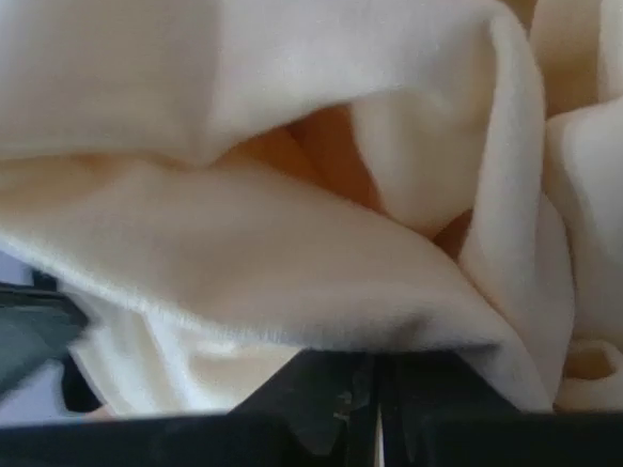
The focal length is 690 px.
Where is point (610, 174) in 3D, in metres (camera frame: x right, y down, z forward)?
(0.047, -0.009, 0.102)

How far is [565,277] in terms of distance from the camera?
0.110 m

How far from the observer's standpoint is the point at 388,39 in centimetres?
10.3

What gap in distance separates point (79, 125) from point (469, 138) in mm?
66

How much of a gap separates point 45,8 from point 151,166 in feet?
0.103

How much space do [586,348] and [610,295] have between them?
1.1 centimetres

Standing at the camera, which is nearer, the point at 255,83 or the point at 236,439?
the point at 236,439

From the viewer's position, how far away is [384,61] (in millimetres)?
104

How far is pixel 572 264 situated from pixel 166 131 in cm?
7.4

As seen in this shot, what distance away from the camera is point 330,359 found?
0.100m

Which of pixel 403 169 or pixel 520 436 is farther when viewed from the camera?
pixel 403 169

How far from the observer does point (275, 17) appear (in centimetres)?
11.5

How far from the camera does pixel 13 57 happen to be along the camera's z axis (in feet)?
0.397

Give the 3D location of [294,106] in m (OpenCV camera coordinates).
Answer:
(-0.002, -0.022, 0.117)

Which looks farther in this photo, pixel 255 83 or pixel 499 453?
pixel 255 83

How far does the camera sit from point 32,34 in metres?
0.121

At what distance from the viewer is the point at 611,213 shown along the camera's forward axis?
0.104 meters

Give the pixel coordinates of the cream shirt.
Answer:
(248,203)
